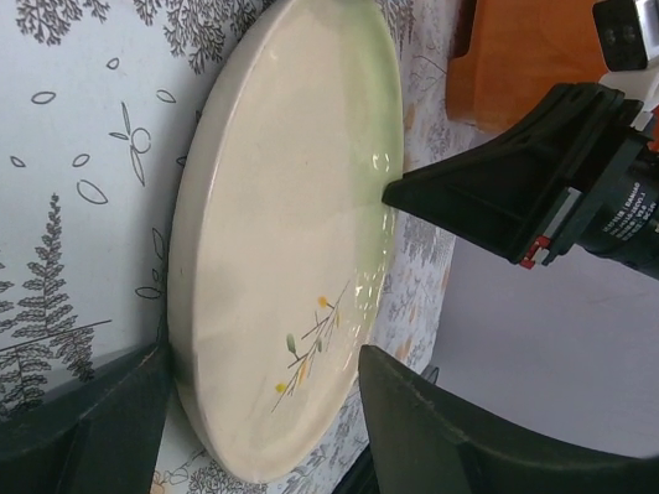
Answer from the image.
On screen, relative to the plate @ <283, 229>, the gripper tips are lower.
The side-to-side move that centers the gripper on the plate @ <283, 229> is 0.8 cm to the right.
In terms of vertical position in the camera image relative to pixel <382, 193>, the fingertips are further down.
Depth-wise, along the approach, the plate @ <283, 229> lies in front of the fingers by 6.5 cm.
